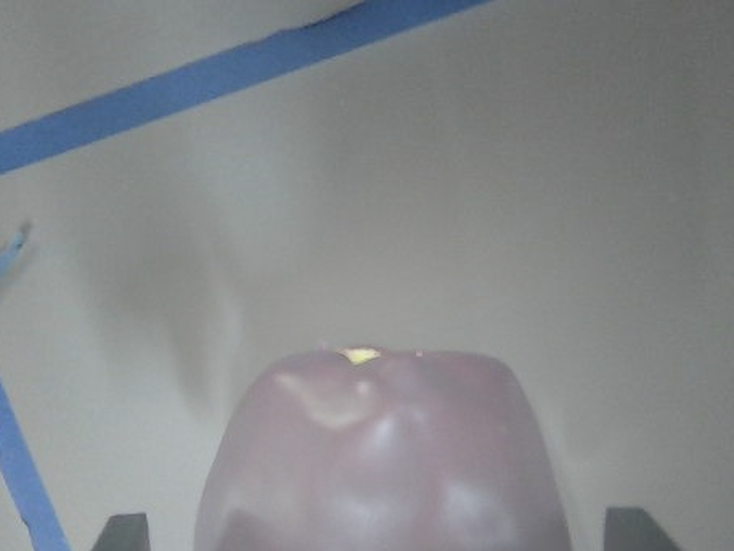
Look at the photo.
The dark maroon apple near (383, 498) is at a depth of 15cm.
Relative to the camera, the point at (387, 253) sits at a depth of 18cm.
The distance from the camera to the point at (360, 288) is 18cm.
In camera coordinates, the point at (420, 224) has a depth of 18cm.
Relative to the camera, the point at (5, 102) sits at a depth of 17cm.
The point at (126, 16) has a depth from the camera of 17cm.
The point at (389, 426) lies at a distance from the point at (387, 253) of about 5cm.
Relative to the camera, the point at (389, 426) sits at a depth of 15cm.
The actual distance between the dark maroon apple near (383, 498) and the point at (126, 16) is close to 12cm.
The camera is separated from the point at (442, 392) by 16cm.
